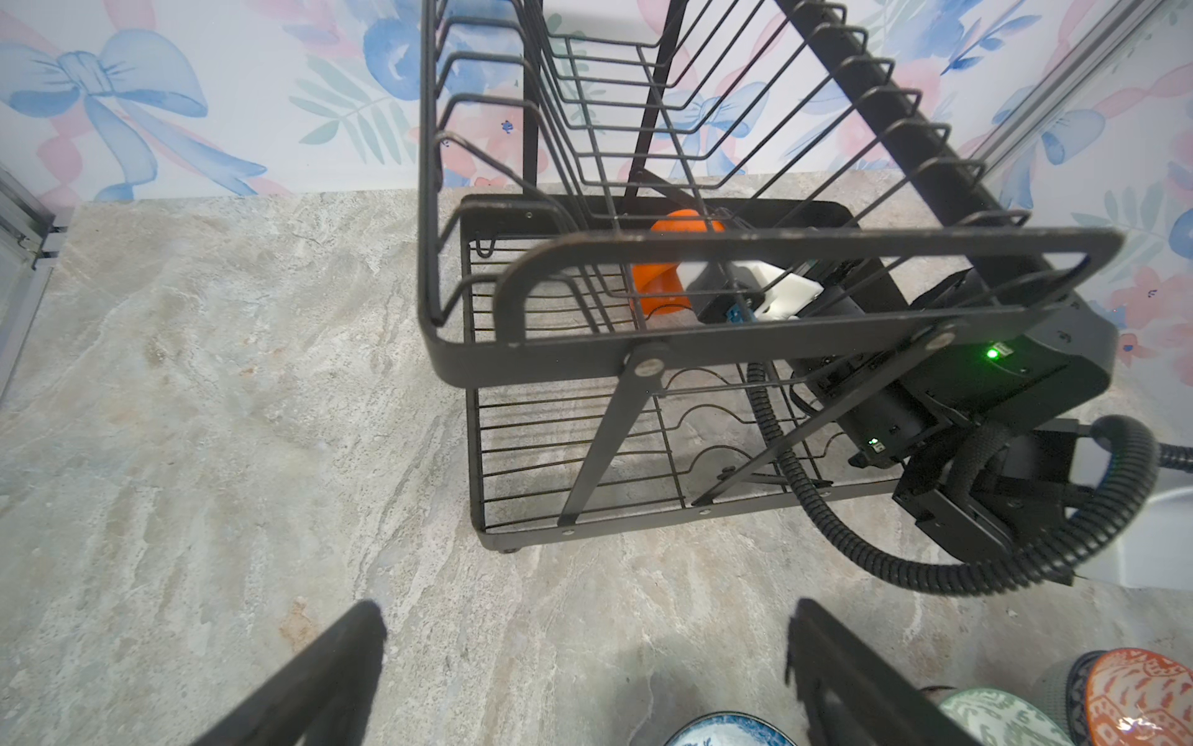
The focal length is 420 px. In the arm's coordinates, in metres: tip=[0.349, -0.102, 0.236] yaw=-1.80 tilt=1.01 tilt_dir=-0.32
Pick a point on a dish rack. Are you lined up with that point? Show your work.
Dish rack: at (615, 439)
Where the gripper would land if lowered vertically: (536, 641)
Gap right in the image ≈ 0.016 m
Gap up in the image ≈ 0.056 m
Image right, in the arm's axes = (cos(yaw), sin(yaw)) = (cos(-1.80), sin(-1.80)) = (-0.227, -0.974)
Image up, in the arm's axes = (-sin(yaw), cos(yaw)) = (0.974, -0.227)
Move = gap right * image right + gap up * image up = 0.016 * (-0.227, -0.974) + 0.056 * (0.974, -0.227) = (0.051, -0.028) m
New position = tip + move = (0.349, -0.102) + (0.051, -0.028) = (0.400, -0.130) m
Distance to move = sqrt(0.051^2 + (-0.028)^2) = 0.058 m
Lined up (within 0.02 m)? 0.058 >= 0.02, so no
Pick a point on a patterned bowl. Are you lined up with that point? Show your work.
Patterned bowl: at (1000, 718)
Where the gripper would land if lowered vertically: (536, 641)
Gap right in the image ≈ 0.264 m
Gap up in the image ≈ -0.039 m
Image right, in the arm's axes = (cos(yaw), sin(yaw)) = (cos(-1.80), sin(-1.80)) = (-0.227, -0.974)
Image up, in the arm's axes = (-sin(yaw), cos(yaw)) = (0.974, -0.227)
Move = gap right * image right + gap up * image up = 0.264 * (-0.227, -0.974) + (-0.039) * (0.974, -0.227) = (-0.098, -0.248) m
New position = tip + move = (0.349, -0.102) + (-0.098, -0.248) = (0.251, -0.350) m
Distance to move = sqrt((-0.098)^2 + (-0.248)^2) = 0.267 m
Lined up (within 0.02 m)? 0.267 >= 0.02, so no
